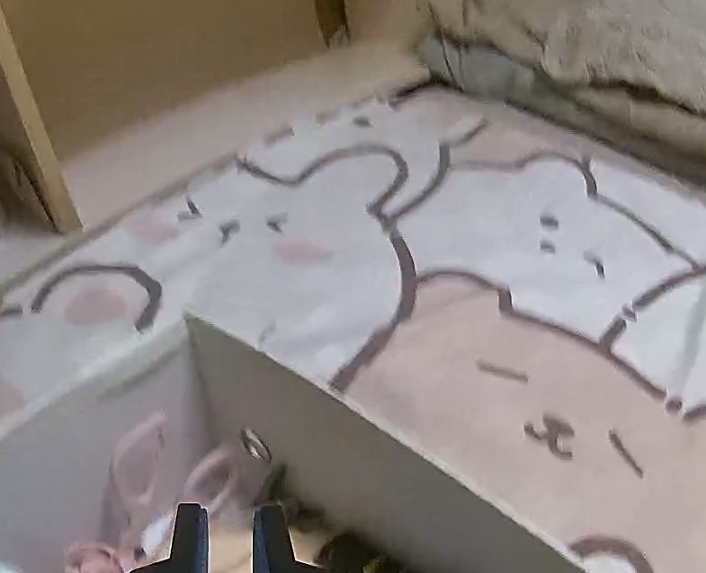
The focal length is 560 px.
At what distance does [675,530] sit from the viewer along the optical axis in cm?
26.3

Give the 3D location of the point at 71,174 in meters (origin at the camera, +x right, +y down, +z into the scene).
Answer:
(-0.308, -0.137, 0.564)

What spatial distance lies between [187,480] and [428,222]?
332 mm

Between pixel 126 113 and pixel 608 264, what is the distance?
617mm

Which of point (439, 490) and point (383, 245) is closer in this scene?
point (439, 490)

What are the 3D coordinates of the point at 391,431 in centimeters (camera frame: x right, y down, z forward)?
(1.3, 4.6, 17.5)

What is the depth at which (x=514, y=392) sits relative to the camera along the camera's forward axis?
0.346 m

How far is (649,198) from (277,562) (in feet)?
1.888

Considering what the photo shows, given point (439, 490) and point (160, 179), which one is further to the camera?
point (160, 179)

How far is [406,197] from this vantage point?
526 millimetres

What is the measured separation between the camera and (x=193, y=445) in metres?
0.236

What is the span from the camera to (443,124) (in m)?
0.647

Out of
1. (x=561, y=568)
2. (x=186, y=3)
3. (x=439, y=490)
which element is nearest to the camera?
(x=561, y=568)

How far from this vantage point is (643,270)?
0.447 metres

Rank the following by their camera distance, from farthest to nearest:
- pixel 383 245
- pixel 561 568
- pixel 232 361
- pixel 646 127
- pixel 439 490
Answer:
1. pixel 646 127
2. pixel 383 245
3. pixel 232 361
4. pixel 439 490
5. pixel 561 568

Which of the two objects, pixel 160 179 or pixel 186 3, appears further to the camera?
pixel 186 3

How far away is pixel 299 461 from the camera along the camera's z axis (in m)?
0.220

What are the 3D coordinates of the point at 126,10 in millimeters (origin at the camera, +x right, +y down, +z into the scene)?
(-278, -388, 644)

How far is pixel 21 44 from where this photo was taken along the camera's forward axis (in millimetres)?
552

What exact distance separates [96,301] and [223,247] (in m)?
0.117

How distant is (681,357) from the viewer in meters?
0.369

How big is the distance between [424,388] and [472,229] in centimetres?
19.1

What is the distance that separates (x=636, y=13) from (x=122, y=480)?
75.7cm
